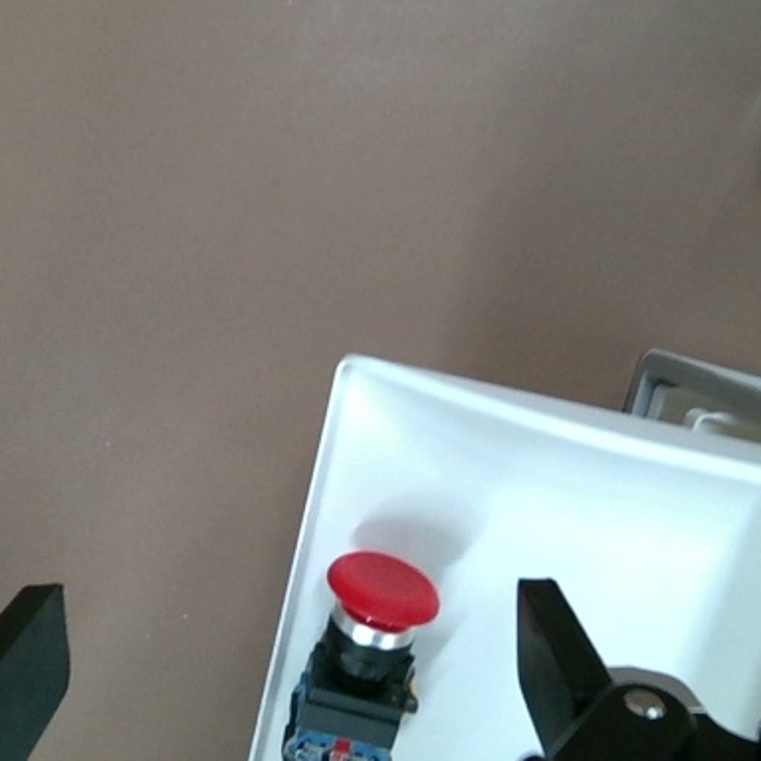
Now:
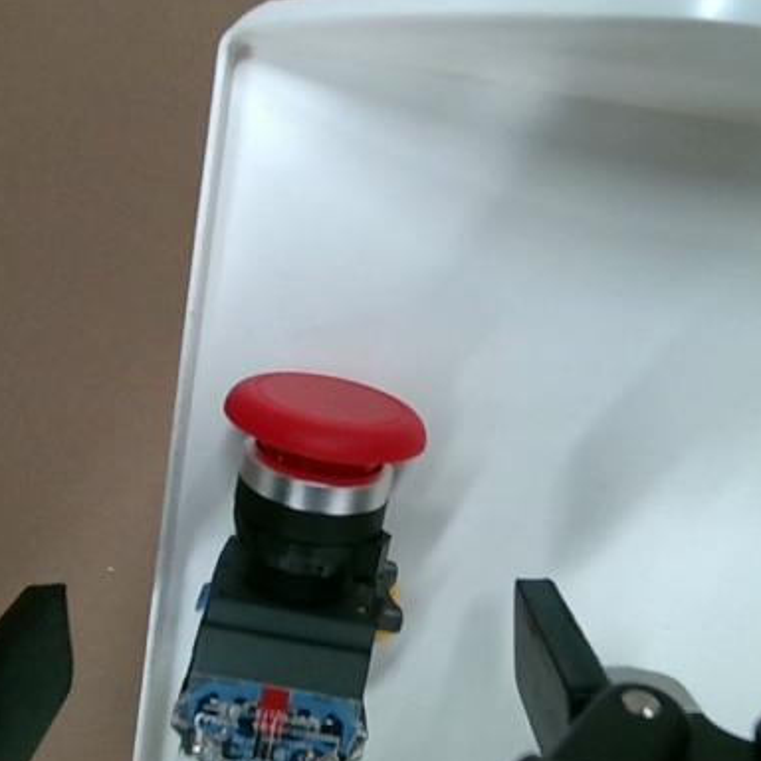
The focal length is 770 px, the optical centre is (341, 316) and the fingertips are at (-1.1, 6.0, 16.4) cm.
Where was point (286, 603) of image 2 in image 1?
[353, 693]
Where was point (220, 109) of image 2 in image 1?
[335, 399]
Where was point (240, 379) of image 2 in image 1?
[335, 558]
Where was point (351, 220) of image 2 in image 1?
[406, 466]
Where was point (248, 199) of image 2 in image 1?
[346, 448]
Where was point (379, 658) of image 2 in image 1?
[403, 726]
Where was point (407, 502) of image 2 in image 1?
[422, 630]
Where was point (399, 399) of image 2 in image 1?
[422, 570]
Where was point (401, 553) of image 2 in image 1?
[418, 663]
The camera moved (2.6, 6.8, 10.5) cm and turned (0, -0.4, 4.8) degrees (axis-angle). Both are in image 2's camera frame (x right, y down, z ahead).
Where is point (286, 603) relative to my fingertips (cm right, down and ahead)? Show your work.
Same point in image 1: (353, 693)
Lens distortion: small
With the camera's turn undone = (353, 693) rotated by (0, 0.4, -4.8) degrees = (390, 691)
Parallax in x = 390 − 286 = 104 px
Pixels from centre = 390 − 341 = 49 px
Depth = (focal length × move right − pixels from centre × move ahead) ÷ parallax = (770 × 2.6 − 49 × 10.5) ÷ 104 = (2002 − 514.5) ÷ 104 = 1487.5 ÷ 104 = 14.3 cm
Right of the camera = (x − centre x) × depth ÷ focal length = (286 − 341) × 14.3 ÷ 770 = -1.0 cm
Down from the camera = (y − centre y) × depth ÷ focal length = (603 − 316) × 14.3 ÷ 770 = 5.3 cm
From the fingertips = (right, down, depth) − fingertips = (-1.0, 5.3, 14.3) − (-1.1, 6.0, 16.4) = (0.1, -0.7, -2.1) cm
Would closing now pinch that exact spot? yes
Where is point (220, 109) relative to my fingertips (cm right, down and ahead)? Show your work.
Same point in image 1: (335, 399)
Lens distortion: small
With the camera's turn undone = (335, 399) rotated by (0, 0.4, -4.8) degrees = (347, 399)
Parallax in y = 399 − 109 = 290 px
Pixels from centre = 399 − 316 = 83 px
Depth = (focal length × move down − pixels from centre × move ahead) ÷ parallax = (770 × 6.8 − 83 × 10.5) ÷ 290 = (5236 − 871.5) ÷ 290 = 4364.5 ÷ 290 = 15.1 cm
Right of the camera = (x − centre x) × depth ÷ focal length = (220 − 341) × 15.1 ÷ 770 = -2.4 cm
Down from the camera = (y − centre y) × depth ÷ focal length = (109 − 316) × 15.1 ÷ 770 = -4.1 cm
From the fingertips = (right, down, depth) − fingertips = (-2.4, -4.1, 15.1) − (-1.1, 6.0, 16.4) = (-1.3, -10.1, -1.3) cm
Would closing now pinch that exact spot? no
